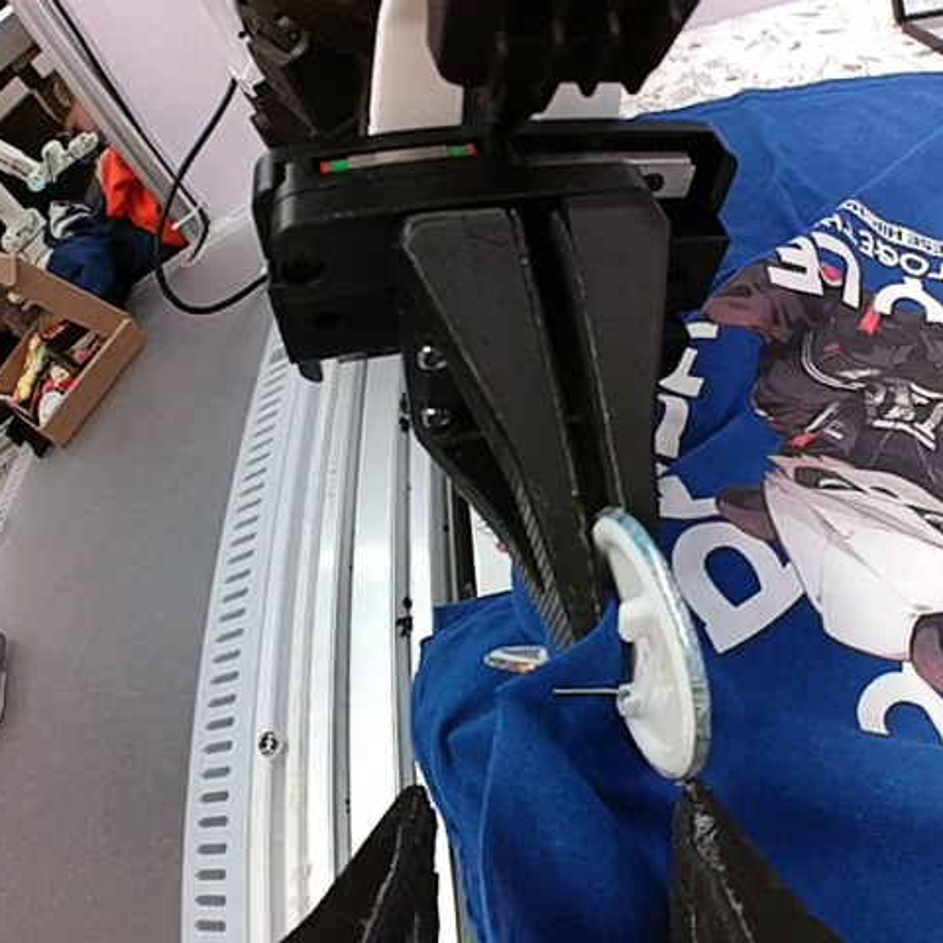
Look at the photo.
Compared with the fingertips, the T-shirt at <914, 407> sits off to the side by 13.4 cm to the right.
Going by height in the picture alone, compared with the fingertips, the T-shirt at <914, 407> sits higher.
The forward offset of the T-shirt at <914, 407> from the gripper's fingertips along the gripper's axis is 14.3 cm.
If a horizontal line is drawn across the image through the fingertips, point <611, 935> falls below it.
